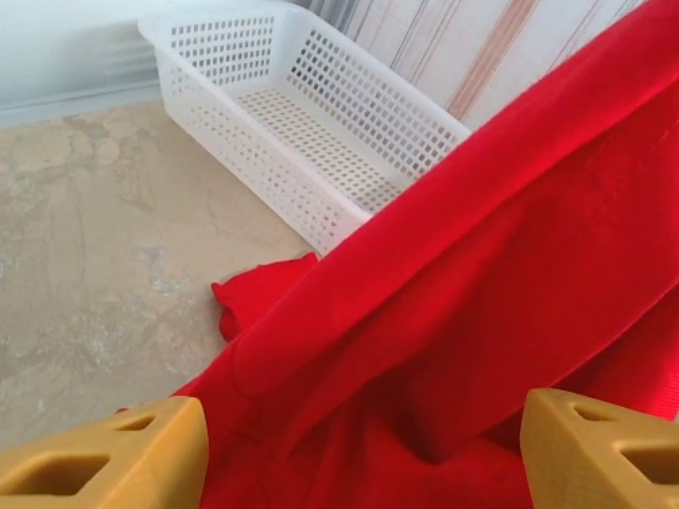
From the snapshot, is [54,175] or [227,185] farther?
[227,185]

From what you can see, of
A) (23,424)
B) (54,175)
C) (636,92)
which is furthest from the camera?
(54,175)

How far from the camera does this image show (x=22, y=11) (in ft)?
1.717

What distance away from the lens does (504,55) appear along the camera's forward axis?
644mm

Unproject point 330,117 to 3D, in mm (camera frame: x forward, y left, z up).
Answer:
(706, 12, 186)

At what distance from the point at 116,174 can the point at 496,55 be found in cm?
47.3

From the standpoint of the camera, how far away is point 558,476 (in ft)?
0.262

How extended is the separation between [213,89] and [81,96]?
8.06 inches

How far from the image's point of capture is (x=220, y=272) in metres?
0.482

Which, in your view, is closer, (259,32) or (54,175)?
(54,175)

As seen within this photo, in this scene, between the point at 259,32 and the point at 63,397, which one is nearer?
the point at 63,397

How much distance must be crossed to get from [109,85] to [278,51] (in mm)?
221

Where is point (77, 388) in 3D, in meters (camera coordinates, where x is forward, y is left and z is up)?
(0.370, 0.180, -0.092)

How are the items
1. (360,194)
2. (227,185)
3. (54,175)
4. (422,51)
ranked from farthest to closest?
(422,51) → (360,194) → (227,185) → (54,175)

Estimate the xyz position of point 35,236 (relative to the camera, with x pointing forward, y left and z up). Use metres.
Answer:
(0.435, 0.249, 0.015)

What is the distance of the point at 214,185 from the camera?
0.553 meters

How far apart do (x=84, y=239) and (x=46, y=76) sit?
26.7 centimetres

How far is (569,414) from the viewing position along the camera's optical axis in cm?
8.0

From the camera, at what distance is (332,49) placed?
678 mm

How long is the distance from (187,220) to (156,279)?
0.079 m

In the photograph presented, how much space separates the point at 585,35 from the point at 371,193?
1.010 ft

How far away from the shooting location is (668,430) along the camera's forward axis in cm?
7.4

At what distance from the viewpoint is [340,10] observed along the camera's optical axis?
758mm
